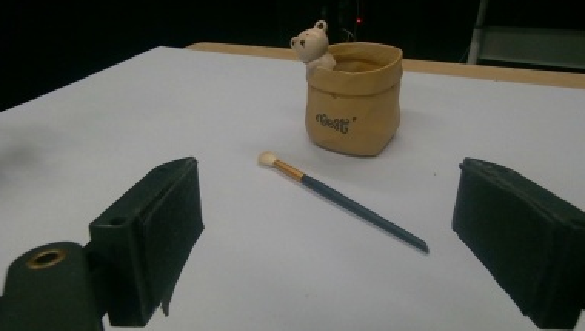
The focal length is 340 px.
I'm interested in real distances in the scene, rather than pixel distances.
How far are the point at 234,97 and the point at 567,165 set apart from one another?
34.3 cm

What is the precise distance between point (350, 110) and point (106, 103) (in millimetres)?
366

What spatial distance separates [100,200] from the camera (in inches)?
11.44

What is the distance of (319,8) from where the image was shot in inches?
65.67

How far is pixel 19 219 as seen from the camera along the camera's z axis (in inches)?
11.21

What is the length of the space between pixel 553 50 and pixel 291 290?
1.618 m

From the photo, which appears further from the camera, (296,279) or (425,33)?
(425,33)

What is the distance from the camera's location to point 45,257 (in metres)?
0.062

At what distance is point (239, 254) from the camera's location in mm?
222

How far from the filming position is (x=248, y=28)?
127.4 centimetres

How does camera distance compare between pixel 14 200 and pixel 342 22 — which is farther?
pixel 342 22

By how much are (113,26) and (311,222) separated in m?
0.821

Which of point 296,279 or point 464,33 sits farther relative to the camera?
point 464,33

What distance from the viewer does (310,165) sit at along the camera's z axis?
0.289 metres

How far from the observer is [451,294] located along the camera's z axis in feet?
0.587

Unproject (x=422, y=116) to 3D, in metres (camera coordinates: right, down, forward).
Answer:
(0.129, -0.049, 0.327)

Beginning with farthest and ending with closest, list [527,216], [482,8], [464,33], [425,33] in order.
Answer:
[425,33] → [464,33] → [482,8] → [527,216]

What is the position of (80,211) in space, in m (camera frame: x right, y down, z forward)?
(-0.177, 0.039, 0.282)

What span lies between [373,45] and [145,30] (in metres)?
0.802

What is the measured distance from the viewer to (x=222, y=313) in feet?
0.625

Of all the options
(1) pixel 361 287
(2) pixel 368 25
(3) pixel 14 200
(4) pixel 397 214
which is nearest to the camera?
(1) pixel 361 287

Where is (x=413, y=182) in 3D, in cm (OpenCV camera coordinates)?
(9.2, 1.3, 25.3)

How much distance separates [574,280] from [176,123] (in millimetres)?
383
